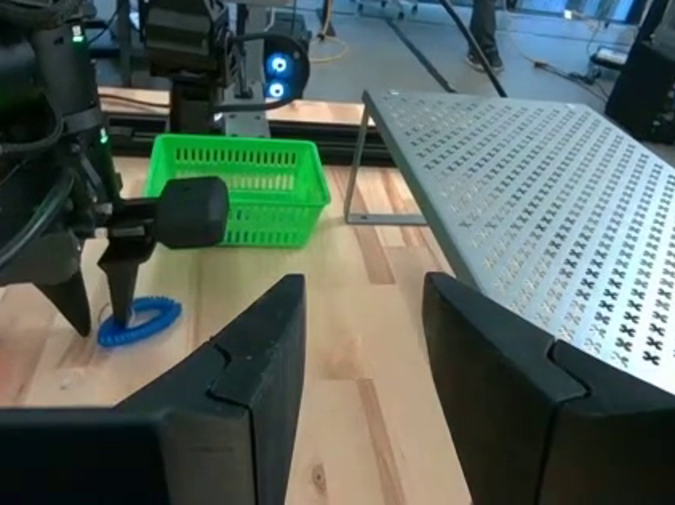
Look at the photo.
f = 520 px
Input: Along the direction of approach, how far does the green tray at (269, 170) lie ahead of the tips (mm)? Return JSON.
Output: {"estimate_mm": 412}
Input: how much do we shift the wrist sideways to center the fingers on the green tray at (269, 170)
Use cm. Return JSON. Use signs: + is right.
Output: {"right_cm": -6.8}
